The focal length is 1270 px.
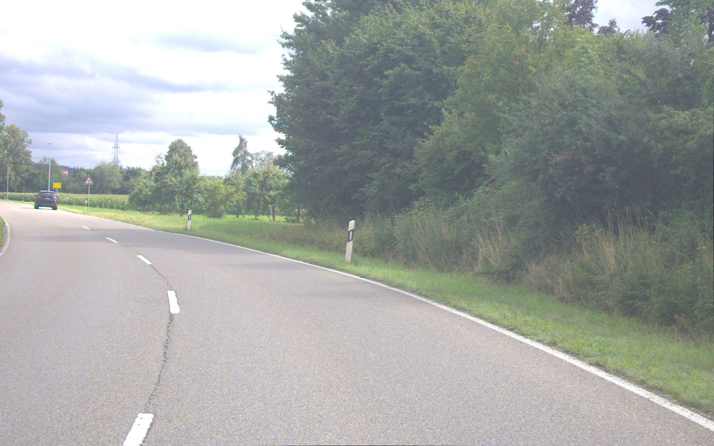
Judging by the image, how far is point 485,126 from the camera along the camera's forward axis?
2916cm

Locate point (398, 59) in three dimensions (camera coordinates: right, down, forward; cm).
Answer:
(133, -476, 3837)

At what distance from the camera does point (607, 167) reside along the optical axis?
64.2 ft

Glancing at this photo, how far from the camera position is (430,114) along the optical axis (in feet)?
117

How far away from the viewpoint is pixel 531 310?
17925 mm

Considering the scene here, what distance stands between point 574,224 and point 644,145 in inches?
124

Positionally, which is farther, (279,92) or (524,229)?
(279,92)

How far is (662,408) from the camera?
9.44 meters

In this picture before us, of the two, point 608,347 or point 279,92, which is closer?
point 608,347

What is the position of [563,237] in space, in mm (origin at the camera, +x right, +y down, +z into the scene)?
(3515, 315, 21417)

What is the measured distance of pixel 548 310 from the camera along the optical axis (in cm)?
1789

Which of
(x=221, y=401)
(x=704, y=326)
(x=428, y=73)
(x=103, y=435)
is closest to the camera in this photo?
(x=103, y=435)

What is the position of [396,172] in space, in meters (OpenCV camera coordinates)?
(1.21, -1.32, 37.05)

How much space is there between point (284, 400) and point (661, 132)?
11.1m

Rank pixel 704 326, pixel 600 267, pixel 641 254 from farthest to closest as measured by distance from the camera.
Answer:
pixel 600 267 > pixel 641 254 > pixel 704 326

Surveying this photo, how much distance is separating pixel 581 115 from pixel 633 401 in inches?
422

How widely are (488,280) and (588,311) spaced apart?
19.4 ft

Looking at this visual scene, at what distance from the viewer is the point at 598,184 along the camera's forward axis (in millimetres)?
19661

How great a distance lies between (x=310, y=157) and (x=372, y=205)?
6983mm

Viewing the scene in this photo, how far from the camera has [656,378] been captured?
34.7ft

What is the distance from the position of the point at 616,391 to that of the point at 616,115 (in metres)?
9.69

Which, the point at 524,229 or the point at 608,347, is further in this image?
the point at 524,229

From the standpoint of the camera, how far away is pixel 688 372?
11.3 metres
